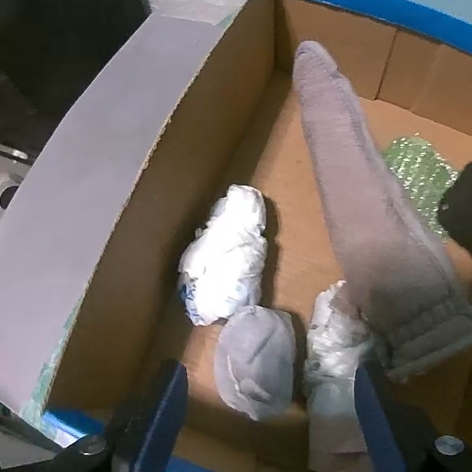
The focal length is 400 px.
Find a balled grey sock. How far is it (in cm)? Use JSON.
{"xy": [253, 365], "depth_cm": 20.7}
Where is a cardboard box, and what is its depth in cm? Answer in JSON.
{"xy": [413, 15], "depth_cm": 22.0}
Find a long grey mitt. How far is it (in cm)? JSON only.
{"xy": [367, 217], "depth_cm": 19.4}
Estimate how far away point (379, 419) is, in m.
0.091
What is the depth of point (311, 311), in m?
0.265
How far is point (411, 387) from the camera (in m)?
0.248
